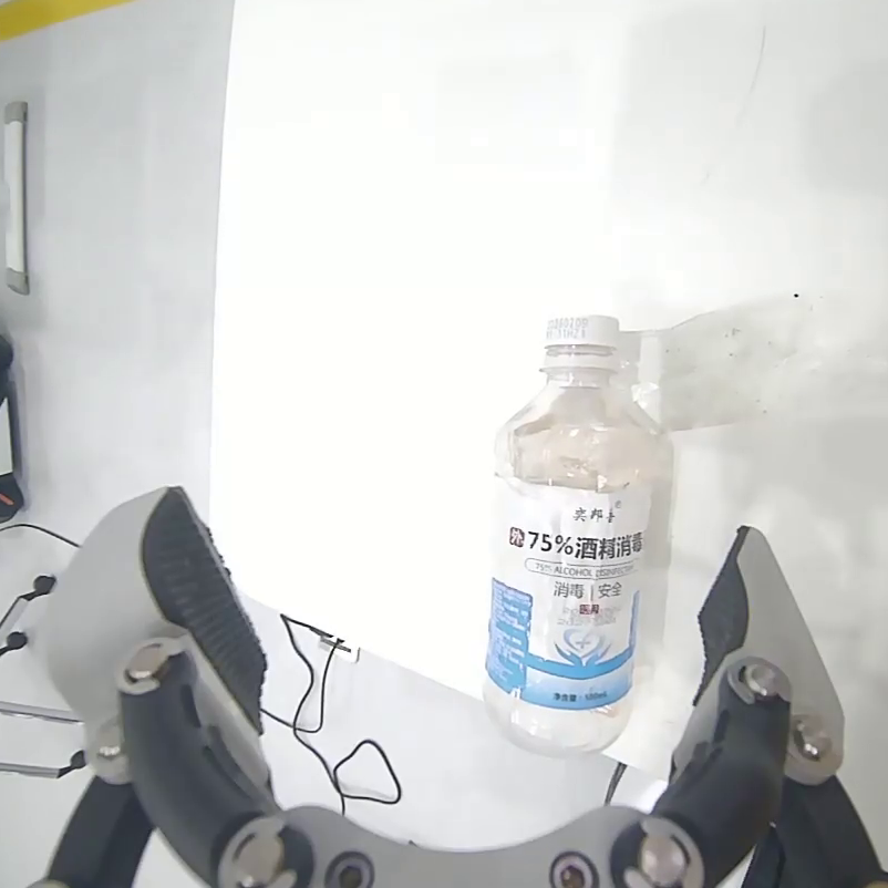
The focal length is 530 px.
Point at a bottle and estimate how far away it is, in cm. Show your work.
Pixel: (584, 457)
Edge pixels: (567, 752), (590, 316)
Size in pixels = √((590 - 567)² + (752 - 316)²) = 437 px
Real size ≈ 17.3 cm
Depth = focal length · real size / size in pixels = 530 · 17.3 / 437 = 21.0 cm
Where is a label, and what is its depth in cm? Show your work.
Pixel: (569, 550)
Edge pixels: (558, 707), (572, 489)
Size in pixels = √((572 - 558)² + (707 - 489)²) = 218 px
Real size ≈ 8.8 cm
Depth = focal length · real size / size in pixels = 530 · 8.8 / 218 = 21.4 cm
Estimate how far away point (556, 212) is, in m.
0.236
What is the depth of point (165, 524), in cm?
10.3
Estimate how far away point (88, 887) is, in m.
0.066
